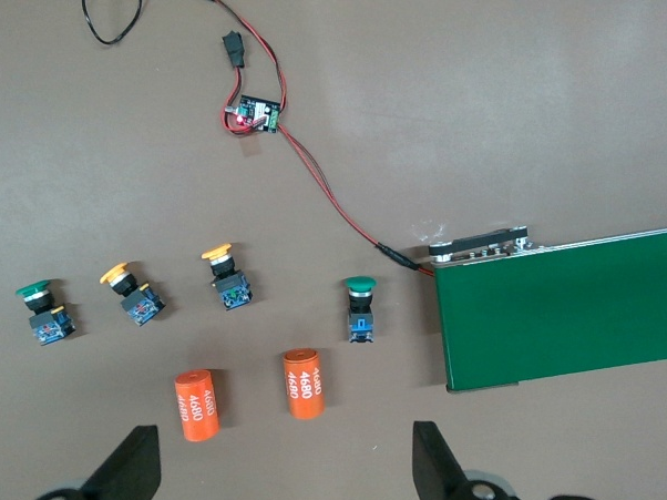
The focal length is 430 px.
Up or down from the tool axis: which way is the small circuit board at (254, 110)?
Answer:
up
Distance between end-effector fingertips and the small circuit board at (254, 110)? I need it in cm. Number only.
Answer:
43.2
